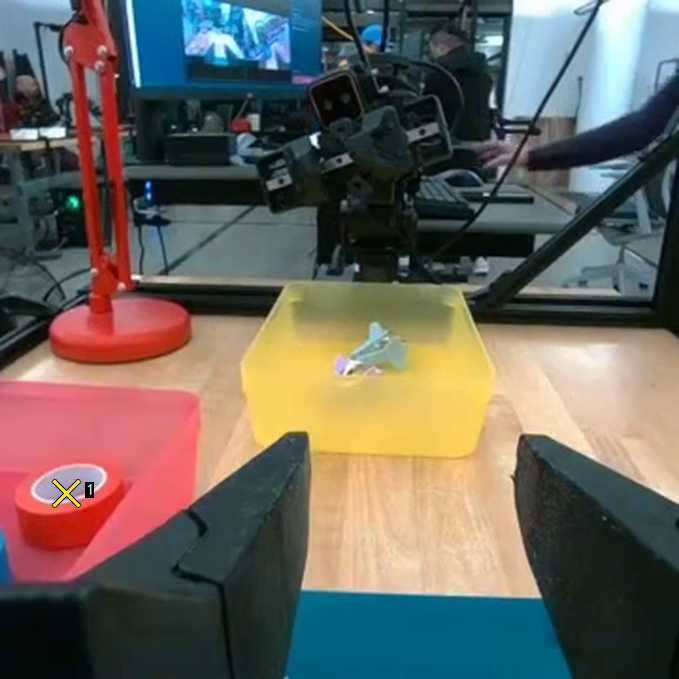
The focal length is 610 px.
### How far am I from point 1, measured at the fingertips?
0.333 meters.

